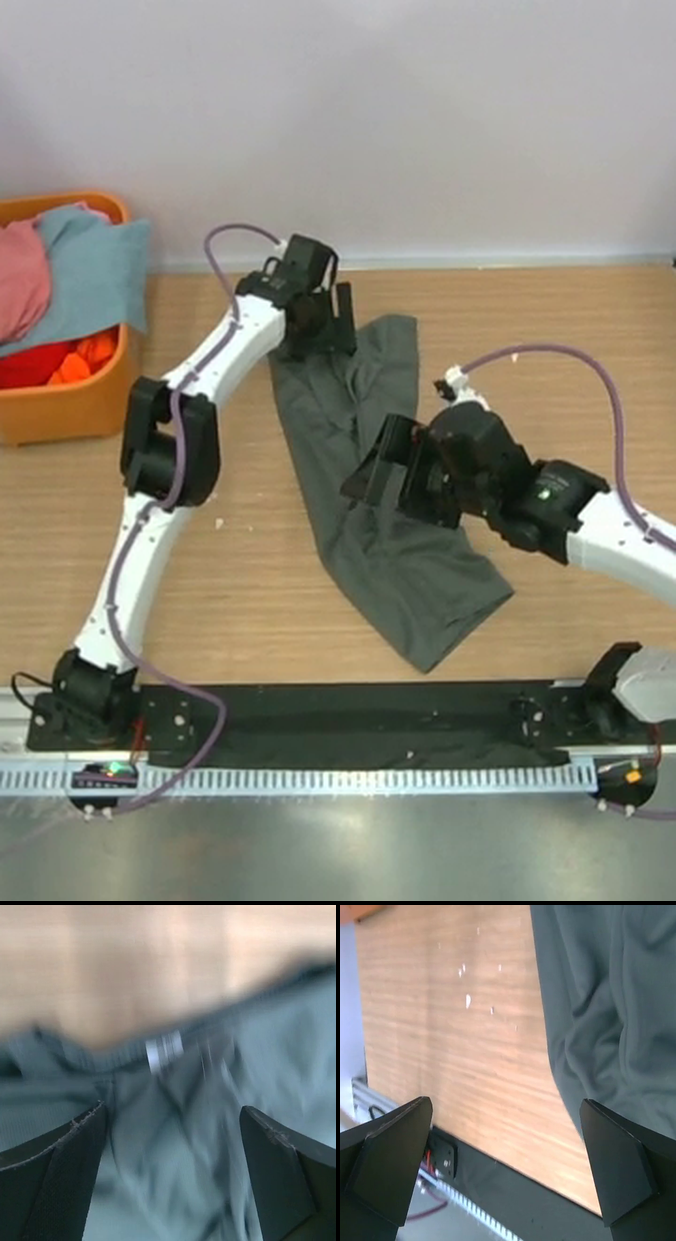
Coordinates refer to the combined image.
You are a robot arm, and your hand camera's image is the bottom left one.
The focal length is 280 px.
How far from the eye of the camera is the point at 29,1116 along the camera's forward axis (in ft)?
0.491

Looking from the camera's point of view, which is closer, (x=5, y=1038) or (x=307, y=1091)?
(x=5, y=1038)

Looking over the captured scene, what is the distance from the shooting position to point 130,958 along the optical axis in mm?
139

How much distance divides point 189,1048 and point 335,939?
0.108m

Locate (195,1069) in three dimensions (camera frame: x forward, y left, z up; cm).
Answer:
(15.6, -1.6, 0.2)

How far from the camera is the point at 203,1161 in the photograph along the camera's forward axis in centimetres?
17.3

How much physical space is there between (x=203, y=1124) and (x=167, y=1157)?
0.101 feet

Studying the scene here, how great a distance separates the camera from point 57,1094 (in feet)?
0.491

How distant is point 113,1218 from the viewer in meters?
0.175

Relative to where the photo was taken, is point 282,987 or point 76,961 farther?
point 282,987

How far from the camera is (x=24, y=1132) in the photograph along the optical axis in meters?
0.150

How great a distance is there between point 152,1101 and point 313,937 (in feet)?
0.435

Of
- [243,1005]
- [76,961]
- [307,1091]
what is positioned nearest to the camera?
[76,961]

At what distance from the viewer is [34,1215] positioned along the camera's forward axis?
73 mm

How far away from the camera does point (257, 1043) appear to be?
16.2 centimetres

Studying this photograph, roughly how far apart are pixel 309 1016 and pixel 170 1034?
3.39 inches

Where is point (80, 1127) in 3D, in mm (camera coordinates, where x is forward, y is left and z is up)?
(106, 33, -21)
